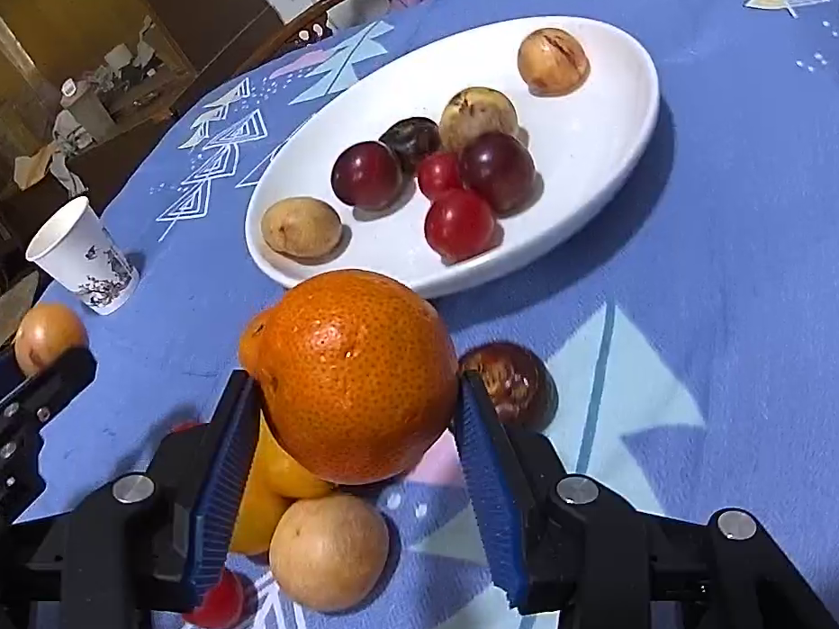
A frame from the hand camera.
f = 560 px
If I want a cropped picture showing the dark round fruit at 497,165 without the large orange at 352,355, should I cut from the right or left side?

left

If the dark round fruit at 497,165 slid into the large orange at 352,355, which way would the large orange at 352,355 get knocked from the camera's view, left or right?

left

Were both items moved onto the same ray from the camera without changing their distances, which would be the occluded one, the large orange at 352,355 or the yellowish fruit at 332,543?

the yellowish fruit

